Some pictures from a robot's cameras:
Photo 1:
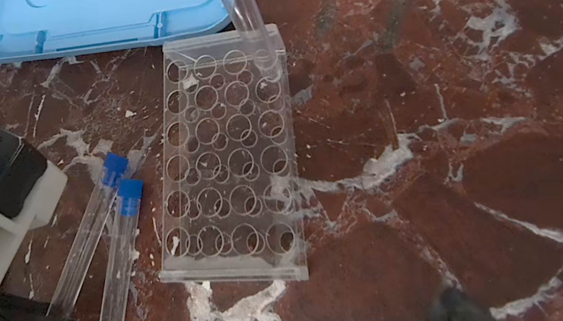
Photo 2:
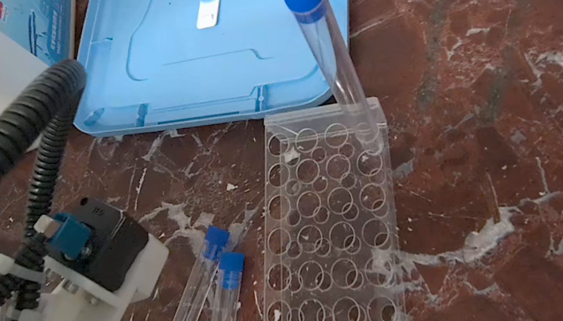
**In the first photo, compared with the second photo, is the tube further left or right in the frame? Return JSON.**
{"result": "left"}

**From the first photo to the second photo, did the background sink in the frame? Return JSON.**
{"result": "yes"}

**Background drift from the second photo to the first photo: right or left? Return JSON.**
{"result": "left"}

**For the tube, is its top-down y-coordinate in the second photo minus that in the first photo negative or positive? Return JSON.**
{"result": "positive"}

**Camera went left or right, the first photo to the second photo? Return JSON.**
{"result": "left"}

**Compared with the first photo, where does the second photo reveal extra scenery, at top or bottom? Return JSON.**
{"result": "top"}

